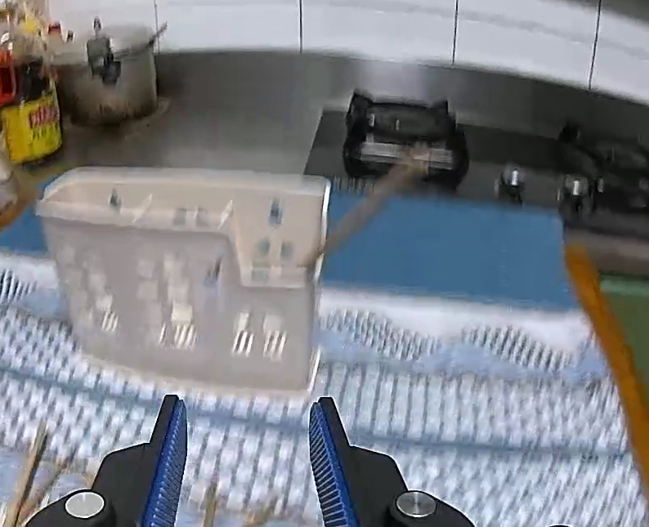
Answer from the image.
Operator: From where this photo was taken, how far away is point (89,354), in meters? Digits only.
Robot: 0.366
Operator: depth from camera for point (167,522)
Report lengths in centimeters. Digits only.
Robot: 8.4
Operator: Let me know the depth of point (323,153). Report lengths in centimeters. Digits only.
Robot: 82.8
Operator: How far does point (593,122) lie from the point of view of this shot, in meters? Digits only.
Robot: 0.999
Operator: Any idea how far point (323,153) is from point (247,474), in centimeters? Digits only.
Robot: 61.5
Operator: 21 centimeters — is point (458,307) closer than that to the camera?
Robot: No
